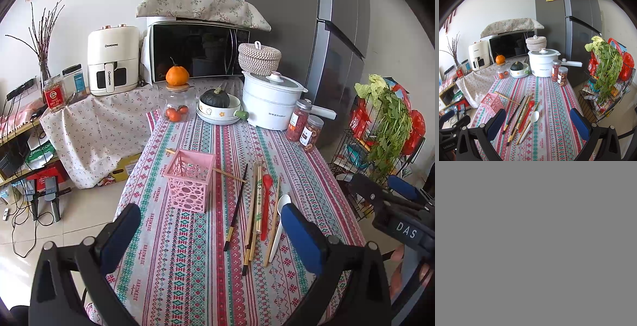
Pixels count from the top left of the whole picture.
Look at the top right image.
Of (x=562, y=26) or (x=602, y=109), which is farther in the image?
(x=562, y=26)

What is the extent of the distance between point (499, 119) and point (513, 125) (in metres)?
0.240

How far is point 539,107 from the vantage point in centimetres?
37.1

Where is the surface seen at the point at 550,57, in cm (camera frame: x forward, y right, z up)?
(46.5, 7.7, 18.9)

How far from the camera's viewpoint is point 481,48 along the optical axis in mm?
508

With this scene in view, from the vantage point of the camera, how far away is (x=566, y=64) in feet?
1.812

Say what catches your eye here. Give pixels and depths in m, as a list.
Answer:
- green squash (516, 66): 0.548 m
- black chopstick (513, 115): 0.333 m
- white electric pot (543, 64): 0.494 m
- pink lattice basket (492, 104): 0.276 m
- white spoon (535, 115): 0.321 m
- red spoon (525, 116): 0.330 m

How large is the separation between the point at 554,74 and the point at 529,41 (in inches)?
11.94

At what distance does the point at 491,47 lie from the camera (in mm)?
515

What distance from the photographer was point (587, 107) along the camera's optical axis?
48.3cm

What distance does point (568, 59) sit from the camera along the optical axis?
24.82 inches

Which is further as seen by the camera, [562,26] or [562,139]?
[562,26]

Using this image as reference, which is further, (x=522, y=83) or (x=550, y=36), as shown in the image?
(x=550, y=36)

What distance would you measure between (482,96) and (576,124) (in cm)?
85.4

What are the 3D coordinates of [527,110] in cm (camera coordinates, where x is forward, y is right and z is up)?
(35.8, -5.5, -11.5)

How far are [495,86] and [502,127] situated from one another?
0.354 metres

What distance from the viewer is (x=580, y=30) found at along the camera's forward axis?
1.583ft

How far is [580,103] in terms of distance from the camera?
579 millimetres
